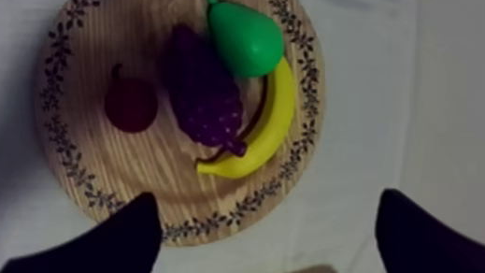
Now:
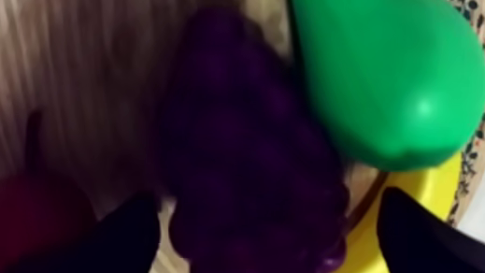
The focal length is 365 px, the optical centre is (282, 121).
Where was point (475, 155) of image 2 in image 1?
[312, 90]
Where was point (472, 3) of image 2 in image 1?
[292, 16]
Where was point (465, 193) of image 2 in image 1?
[313, 111]
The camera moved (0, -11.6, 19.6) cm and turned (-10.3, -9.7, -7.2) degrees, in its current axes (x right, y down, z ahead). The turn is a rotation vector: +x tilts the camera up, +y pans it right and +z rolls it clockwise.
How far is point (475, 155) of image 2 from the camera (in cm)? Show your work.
Same point in image 1: (312, 90)
Lens distortion: too large to triangulate
Depth by eye ≈ 18.3 cm
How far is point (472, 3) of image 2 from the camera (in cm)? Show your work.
Same point in image 1: (292, 16)
Lens distortion: too large to triangulate
Depth by eye ≈ 14.7 cm
